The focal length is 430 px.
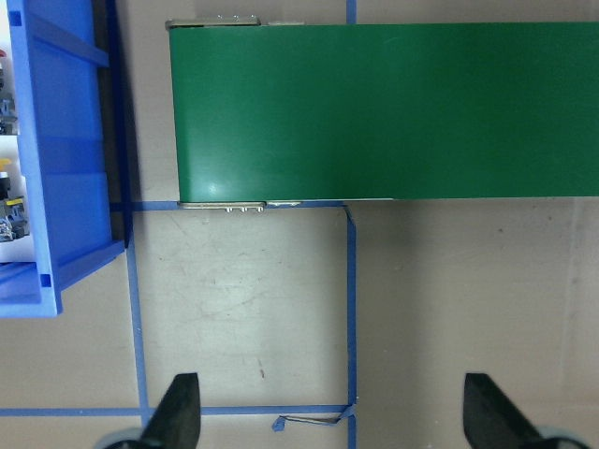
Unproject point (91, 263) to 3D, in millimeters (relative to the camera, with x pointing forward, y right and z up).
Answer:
(398, -193, -34)

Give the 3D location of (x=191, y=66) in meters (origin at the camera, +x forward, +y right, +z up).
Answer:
(0.375, -0.096, 0.138)

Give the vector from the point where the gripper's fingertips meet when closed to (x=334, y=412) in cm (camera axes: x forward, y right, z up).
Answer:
(34.2, 2.5, -15.9)

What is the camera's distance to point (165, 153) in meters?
0.456

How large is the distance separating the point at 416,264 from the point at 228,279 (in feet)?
0.676

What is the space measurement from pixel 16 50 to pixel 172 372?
35.4 cm

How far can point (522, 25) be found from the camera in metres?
0.370

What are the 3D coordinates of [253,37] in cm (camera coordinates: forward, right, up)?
(37.2, -4.2, 16.2)

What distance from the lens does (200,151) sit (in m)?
0.387

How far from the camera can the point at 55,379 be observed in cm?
49.8

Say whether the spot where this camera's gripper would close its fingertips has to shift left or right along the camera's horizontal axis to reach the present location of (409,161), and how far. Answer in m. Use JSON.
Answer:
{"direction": "right", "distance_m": 0.084}

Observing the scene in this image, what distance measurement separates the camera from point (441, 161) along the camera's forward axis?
388mm

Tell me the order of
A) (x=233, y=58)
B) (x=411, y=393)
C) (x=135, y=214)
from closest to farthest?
(x=233, y=58) → (x=135, y=214) → (x=411, y=393)

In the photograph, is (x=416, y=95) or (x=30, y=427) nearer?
(x=416, y=95)

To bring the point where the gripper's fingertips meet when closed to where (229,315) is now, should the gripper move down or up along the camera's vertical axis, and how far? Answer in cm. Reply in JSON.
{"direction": "down", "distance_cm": 4.3}

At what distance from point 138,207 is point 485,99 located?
0.358m

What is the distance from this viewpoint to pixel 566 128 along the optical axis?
1.257 ft

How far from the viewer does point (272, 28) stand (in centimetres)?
37.1

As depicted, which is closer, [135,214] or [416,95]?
[416,95]

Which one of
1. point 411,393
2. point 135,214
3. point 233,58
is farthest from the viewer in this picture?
point 411,393

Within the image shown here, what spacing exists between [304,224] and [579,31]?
0.305 meters

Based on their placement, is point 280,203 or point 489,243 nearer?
point 280,203

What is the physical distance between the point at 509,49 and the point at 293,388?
40.9 centimetres

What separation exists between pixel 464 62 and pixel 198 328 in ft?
1.248

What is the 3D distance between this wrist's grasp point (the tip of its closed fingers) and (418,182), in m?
0.267

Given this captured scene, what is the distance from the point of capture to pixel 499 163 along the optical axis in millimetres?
388

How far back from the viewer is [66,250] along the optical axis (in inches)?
14.69
